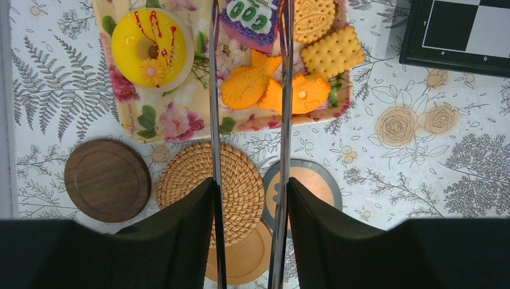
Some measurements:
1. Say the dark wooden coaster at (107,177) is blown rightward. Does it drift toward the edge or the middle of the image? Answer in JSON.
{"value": "the middle"}
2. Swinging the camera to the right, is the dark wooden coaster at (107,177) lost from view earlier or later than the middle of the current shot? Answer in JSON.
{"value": "earlier"}
